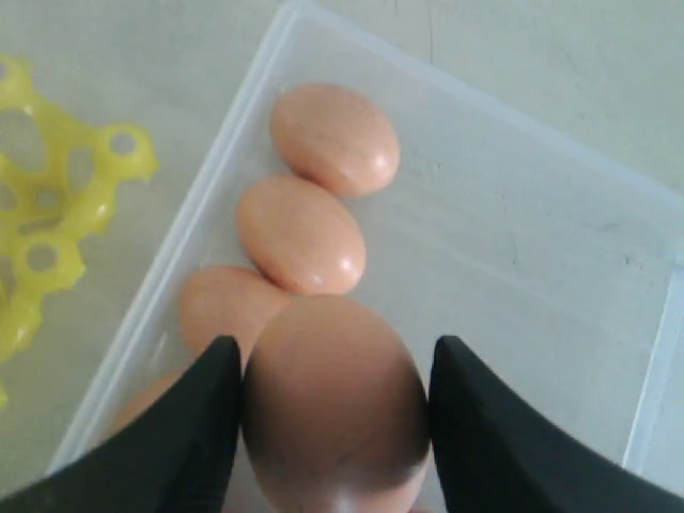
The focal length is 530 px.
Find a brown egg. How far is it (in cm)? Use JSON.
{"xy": [336, 139], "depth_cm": 21.4}
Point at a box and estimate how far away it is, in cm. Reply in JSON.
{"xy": [514, 241], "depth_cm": 26.7}
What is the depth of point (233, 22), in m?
0.26
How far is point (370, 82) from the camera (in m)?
0.27
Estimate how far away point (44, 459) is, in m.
0.21
